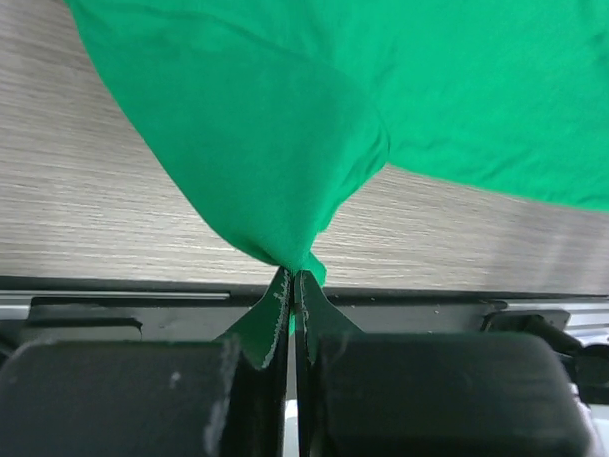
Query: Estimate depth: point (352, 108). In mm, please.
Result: ~285 millimetres
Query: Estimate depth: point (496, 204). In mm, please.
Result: ~424 millimetres
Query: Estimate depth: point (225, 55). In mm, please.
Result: ~239 millimetres
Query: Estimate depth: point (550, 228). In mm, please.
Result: ~489 millimetres
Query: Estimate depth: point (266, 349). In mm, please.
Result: ~75 millimetres
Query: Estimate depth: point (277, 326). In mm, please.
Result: ~90 millimetres
